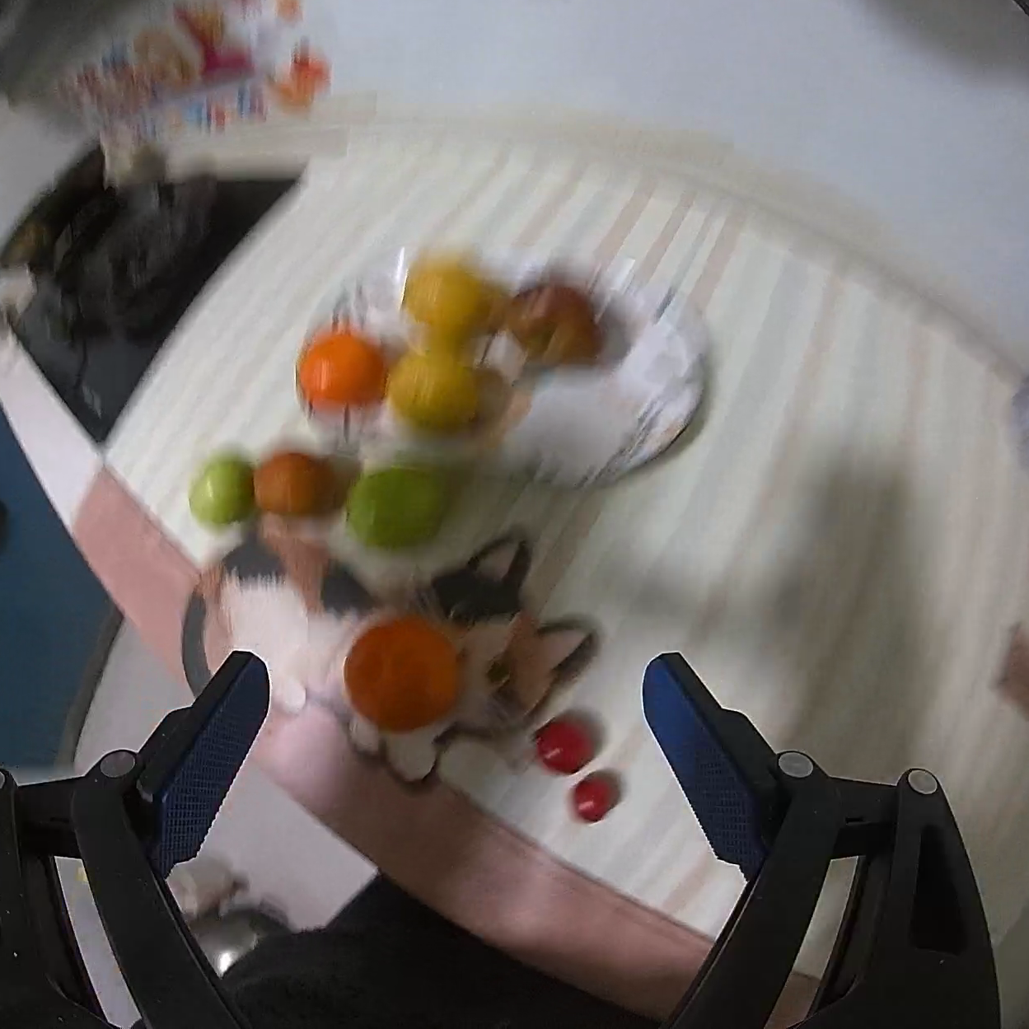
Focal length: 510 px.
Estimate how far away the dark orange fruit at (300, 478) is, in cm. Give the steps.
Actual size ≈ 4.4 cm
Edges: (300, 451), (300, 520)
Size in the image = 520 − 451 = 69 px
Depth = focal length × actual size / size in the image = 510 × 4.4 / 69 = 32.5 cm
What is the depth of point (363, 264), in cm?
41.3
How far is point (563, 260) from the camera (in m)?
0.354
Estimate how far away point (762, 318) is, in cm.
29.7
